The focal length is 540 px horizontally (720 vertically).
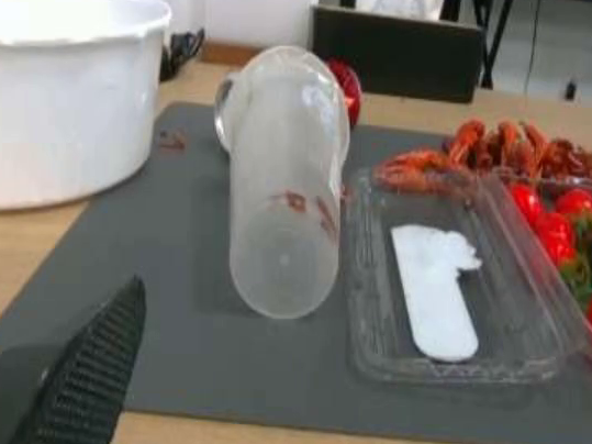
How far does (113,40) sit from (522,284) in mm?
280

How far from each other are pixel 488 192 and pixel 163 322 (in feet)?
0.809

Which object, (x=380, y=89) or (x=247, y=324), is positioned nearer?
(x=247, y=324)

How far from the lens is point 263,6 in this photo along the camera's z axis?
30.10 inches

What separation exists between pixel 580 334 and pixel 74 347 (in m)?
0.242

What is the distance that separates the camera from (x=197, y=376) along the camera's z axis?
0.833ft

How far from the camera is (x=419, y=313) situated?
302 millimetres

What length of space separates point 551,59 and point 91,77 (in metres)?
2.897

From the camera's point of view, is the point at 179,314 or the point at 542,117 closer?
the point at 179,314

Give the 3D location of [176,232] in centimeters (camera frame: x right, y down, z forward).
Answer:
(-8.1, 0.6, 36.5)

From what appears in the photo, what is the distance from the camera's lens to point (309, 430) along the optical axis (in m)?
0.232

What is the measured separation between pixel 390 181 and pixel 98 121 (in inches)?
8.80

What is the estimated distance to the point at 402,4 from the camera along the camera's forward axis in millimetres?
736

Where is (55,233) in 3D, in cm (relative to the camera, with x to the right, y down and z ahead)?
(-15.6, 0.6, 35.3)

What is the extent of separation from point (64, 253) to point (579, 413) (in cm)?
29.5

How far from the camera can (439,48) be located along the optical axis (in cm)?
71.0

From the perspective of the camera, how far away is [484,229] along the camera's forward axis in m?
0.373

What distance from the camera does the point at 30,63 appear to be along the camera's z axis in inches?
12.75

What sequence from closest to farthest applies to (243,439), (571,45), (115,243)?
(243,439), (115,243), (571,45)

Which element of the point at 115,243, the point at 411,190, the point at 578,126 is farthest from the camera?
the point at 578,126

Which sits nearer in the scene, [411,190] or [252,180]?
[252,180]

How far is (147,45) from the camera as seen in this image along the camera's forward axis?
1.263 ft

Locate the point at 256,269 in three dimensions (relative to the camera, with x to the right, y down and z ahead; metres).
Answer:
(-0.020, 0.019, 0.281)
